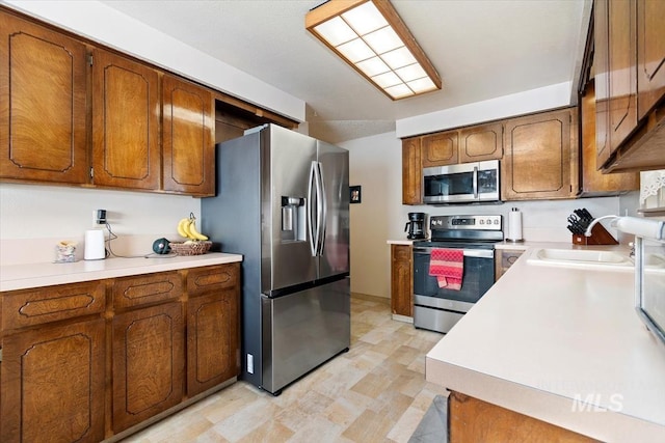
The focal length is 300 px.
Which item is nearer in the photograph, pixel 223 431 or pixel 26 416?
pixel 26 416

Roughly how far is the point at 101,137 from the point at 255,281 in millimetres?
1294

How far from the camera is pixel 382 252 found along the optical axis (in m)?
4.41

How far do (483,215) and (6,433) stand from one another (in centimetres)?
389

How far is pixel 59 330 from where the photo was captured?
1370 millimetres

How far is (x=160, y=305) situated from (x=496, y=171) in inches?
127

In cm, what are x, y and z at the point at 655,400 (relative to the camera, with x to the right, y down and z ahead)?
(44, 24, 40)

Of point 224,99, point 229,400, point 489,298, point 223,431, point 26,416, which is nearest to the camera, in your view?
point 489,298

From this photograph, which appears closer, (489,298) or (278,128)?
(489,298)

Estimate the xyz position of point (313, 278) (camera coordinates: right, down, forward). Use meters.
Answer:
(-0.15, 0.44, 2.30)

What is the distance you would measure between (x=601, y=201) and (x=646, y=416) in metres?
3.42

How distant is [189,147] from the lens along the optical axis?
220 centimetres

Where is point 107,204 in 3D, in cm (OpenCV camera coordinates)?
(-155, -11, 204)

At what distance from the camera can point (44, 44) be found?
158cm

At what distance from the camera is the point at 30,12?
4.97 ft

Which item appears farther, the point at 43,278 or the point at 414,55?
the point at 414,55

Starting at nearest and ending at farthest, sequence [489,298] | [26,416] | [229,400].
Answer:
[489,298]
[26,416]
[229,400]

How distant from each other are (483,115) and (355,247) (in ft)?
8.13

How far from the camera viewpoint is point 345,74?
8.48 feet

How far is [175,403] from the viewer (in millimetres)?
1791

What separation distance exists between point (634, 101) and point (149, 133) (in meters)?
2.34

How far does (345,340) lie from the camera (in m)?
2.65

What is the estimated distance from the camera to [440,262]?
3.02 metres
